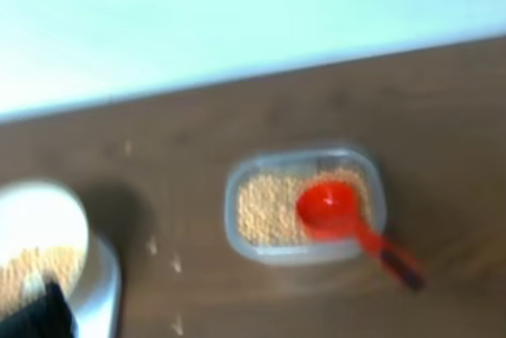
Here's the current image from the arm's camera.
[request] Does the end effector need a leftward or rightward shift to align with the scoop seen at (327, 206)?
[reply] right
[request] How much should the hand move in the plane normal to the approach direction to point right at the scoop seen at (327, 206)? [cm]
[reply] right by 4.9, down by 17.9
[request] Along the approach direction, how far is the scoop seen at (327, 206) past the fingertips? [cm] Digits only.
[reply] 33.5
